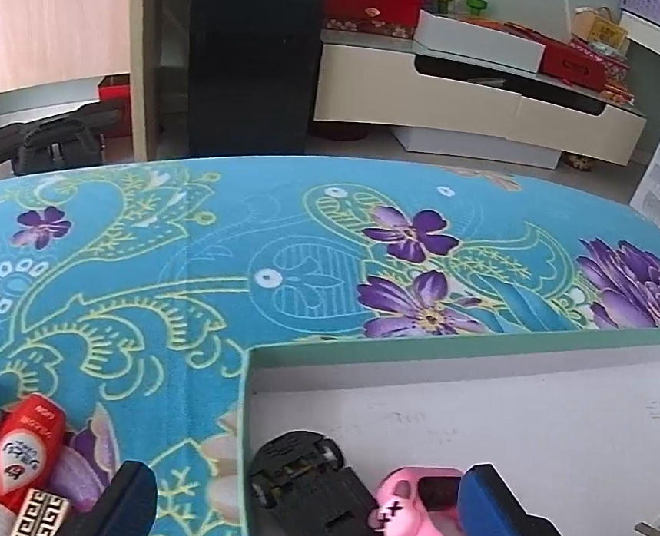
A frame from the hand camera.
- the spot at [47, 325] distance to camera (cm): 21.5
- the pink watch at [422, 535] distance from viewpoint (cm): 11.9
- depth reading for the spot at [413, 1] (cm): 126.0
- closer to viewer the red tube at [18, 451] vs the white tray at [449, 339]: red tube
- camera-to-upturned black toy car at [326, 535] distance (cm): 13.7
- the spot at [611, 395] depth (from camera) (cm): 23.3
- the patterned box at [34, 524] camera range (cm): 13.1
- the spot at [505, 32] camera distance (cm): 128.1
